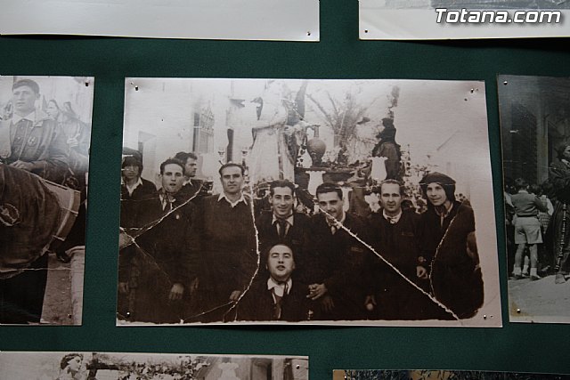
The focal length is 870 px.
Measured along its longest side, the large black and white photograph at pixel (306, 204) is about 29.0 centimetres.
From the viewpoint of this photo, the large black and white photograph at pixel (306, 204) is 67.6 centimetres away.
